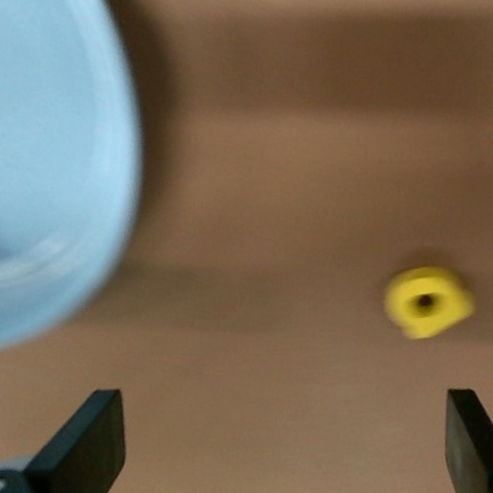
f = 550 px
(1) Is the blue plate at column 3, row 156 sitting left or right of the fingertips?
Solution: left
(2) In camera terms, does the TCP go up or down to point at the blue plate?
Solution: up
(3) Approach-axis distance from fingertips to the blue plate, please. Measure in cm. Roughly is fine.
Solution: roughly 3 centimetres
